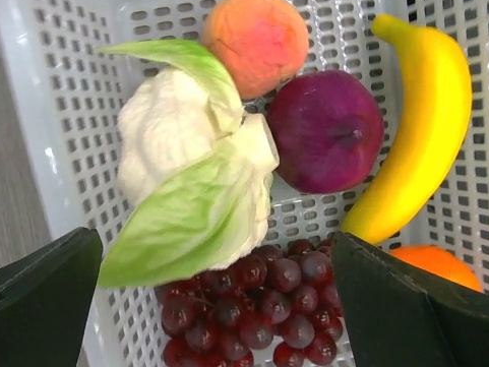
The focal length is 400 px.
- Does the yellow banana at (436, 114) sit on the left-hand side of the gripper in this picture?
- no
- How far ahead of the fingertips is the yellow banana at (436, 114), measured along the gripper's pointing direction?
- 9.5 cm
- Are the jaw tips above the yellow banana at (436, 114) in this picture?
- no
